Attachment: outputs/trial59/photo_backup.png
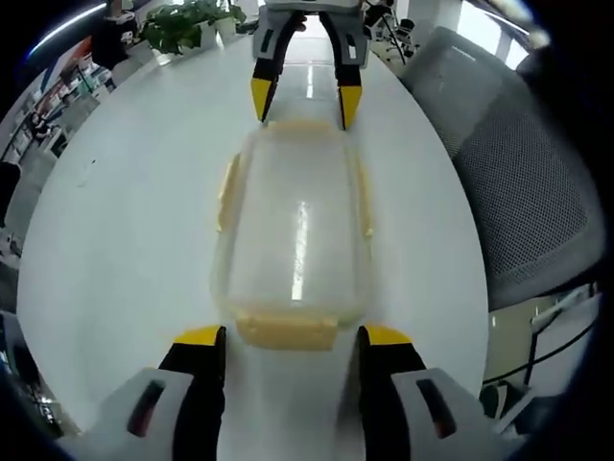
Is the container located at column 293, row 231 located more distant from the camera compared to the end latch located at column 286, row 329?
yes
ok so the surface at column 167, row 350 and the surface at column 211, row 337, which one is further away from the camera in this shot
the surface at column 167, row 350
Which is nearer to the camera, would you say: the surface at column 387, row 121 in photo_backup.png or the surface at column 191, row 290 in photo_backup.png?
the surface at column 191, row 290 in photo_backup.png
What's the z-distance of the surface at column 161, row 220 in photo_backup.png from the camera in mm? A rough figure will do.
approx. 160 millimetres
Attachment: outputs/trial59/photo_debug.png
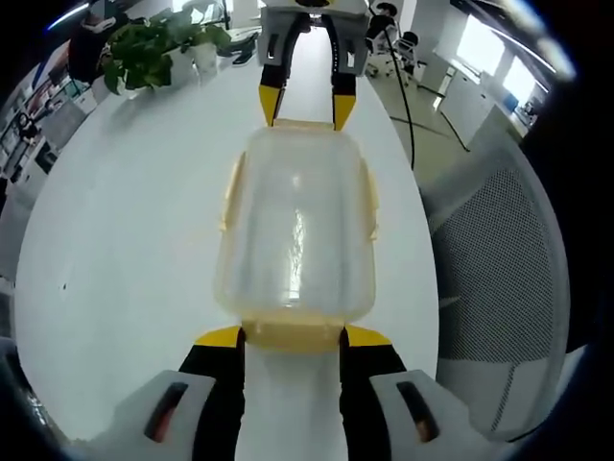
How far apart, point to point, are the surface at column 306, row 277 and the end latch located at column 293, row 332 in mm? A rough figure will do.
approx. 64 millimetres
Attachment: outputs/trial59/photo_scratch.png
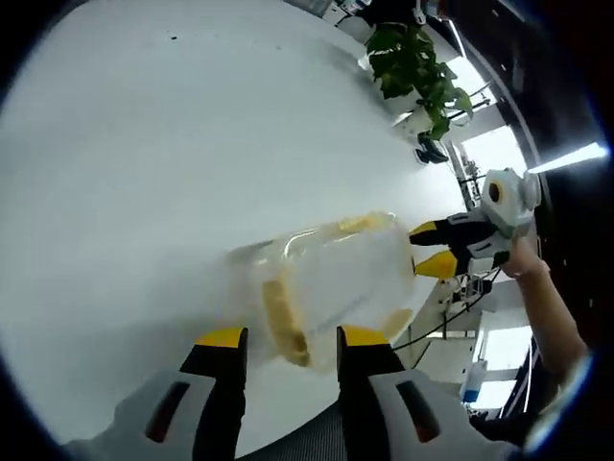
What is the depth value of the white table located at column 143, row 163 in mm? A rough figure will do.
approx. 136 millimetres
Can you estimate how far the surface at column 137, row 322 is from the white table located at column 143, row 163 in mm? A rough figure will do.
approx. 137 millimetres
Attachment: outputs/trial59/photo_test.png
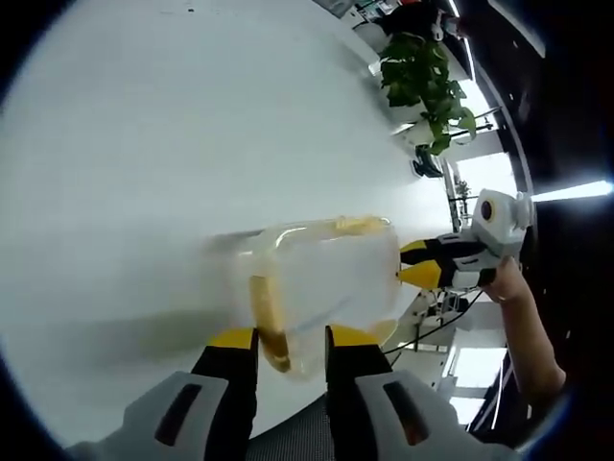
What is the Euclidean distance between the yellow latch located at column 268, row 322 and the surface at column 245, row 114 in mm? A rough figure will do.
approx. 197 millimetres
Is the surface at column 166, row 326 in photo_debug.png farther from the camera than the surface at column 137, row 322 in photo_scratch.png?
yes
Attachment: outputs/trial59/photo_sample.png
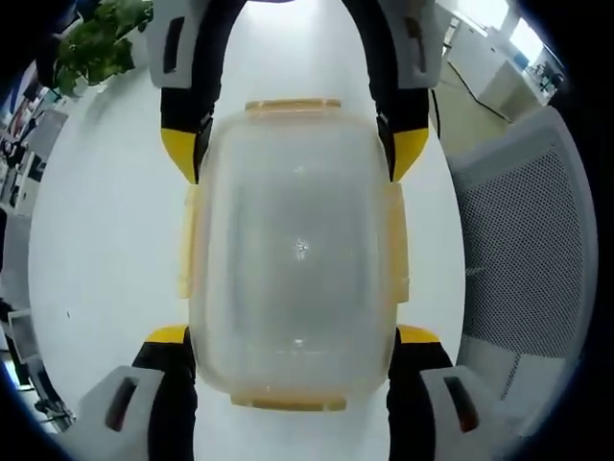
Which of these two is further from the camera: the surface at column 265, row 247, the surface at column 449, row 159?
the surface at column 449, row 159
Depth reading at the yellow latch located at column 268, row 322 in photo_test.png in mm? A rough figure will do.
approx. 108 millimetres
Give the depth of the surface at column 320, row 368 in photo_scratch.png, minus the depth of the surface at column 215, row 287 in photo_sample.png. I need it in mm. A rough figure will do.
65 millimetres
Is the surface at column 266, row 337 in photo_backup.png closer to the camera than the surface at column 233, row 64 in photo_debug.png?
yes
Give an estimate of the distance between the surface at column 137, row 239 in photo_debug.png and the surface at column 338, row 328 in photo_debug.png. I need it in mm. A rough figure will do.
approx. 267 millimetres
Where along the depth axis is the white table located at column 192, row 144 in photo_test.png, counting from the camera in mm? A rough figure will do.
approx. 147 millimetres
